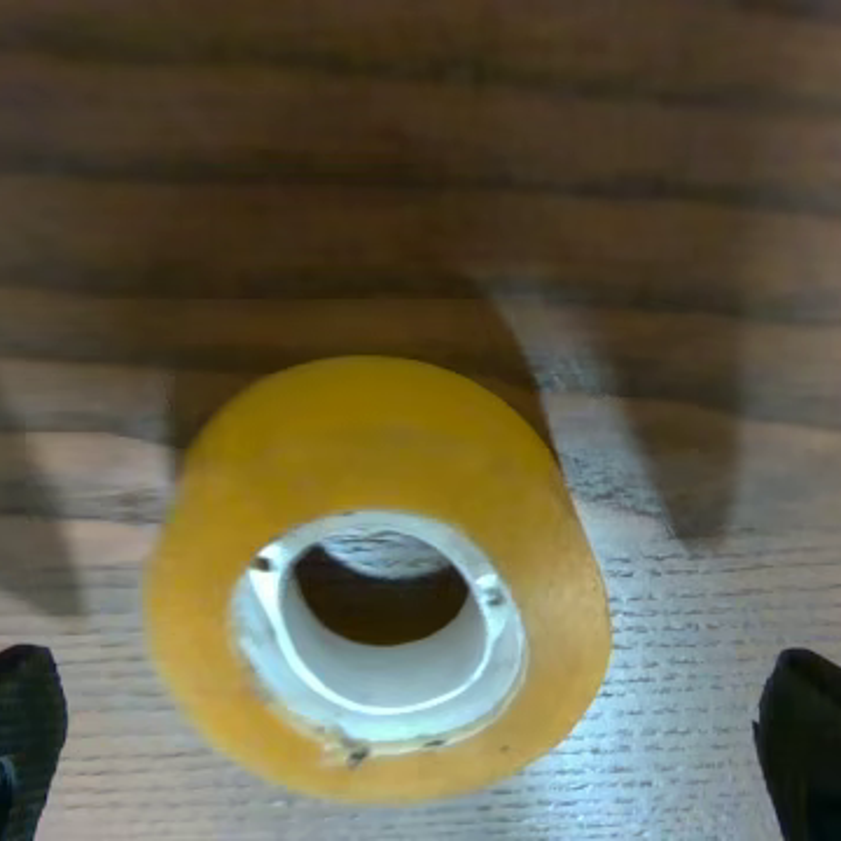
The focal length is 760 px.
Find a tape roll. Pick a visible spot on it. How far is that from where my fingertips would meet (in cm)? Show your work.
Where the fingertips would meet: pixel (397, 690), depth ≈ 9.5 cm
Tape roll: pixel (365, 442), depth ≈ 7.7 cm
Ahead = object depth - fingertip depth = 7.7 - 9.5 = -1.8 cm
Right of the fingertips ≈ -0.3 cm
Down from the fingertips ≈ -3.2 cm
Straight-line distance = sqrt(ahead^2 + right^2 + down^2) = sqrt((-1.8)^2 + (-0.3)^2 + (-3.2)^2) = 3.7 cm
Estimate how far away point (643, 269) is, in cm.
8.7
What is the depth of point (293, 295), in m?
0.09
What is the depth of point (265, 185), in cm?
8.1
